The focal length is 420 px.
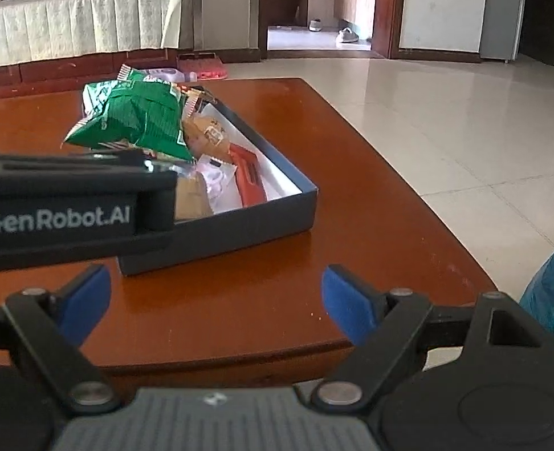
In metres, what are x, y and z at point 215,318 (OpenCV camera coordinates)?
(-0.044, 0.071, 0.314)

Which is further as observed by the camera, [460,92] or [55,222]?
[460,92]

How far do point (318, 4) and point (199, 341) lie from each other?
4.16 meters

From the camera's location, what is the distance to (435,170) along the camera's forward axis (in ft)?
5.03

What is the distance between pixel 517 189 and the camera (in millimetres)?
1468

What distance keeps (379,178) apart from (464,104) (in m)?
2.08

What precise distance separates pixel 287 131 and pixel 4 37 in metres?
1.99

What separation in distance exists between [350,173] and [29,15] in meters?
2.02

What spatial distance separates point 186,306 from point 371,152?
0.32m

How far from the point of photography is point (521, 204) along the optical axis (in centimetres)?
138.5

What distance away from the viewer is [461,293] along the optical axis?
34.2cm

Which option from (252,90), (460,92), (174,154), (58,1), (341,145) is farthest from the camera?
(460,92)

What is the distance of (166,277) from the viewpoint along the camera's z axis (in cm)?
34.4

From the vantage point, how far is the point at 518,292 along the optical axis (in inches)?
39.97

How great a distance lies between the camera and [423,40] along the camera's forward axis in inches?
114.50

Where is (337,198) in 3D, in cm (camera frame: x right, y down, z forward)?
(6.5, -2.7, 45.1)

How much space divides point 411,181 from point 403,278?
1.18 metres

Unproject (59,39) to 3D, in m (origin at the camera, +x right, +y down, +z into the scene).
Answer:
(-1.089, -0.927, 1.810)

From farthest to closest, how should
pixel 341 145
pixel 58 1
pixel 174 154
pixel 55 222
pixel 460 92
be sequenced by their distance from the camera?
pixel 460 92 → pixel 58 1 → pixel 341 145 → pixel 174 154 → pixel 55 222

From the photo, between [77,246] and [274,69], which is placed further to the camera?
[274,69]

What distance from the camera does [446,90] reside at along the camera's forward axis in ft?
7.87

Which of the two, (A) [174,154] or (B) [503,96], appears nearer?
(A) [174,154]

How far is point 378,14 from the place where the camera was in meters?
2.88
